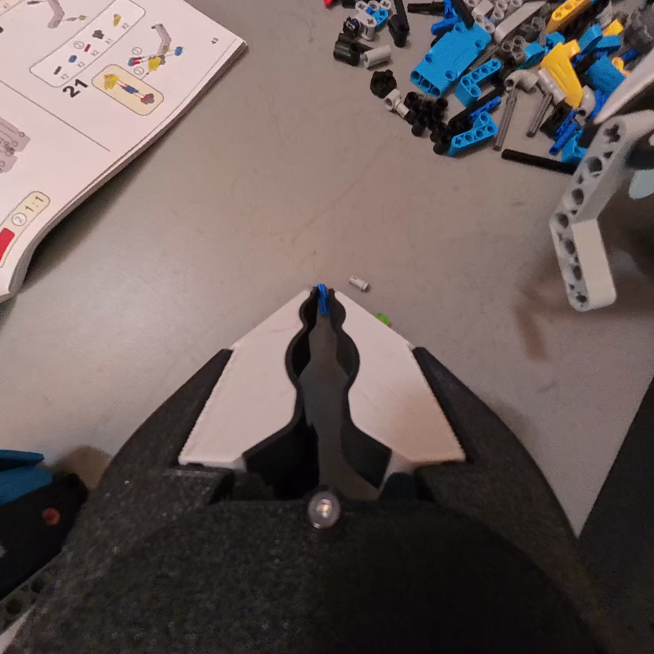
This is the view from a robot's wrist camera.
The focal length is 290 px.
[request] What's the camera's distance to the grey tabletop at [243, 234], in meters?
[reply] 0.156 meters
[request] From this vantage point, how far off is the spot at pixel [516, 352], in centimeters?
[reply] 16.1 centimeters
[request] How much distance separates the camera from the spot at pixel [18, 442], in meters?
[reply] 0.133 meters
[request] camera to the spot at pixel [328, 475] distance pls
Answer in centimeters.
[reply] 14.4 centimeters
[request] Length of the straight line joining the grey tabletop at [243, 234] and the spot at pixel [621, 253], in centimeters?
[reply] 22.3 centimeters
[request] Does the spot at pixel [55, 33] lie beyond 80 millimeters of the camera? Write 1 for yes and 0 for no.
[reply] 1
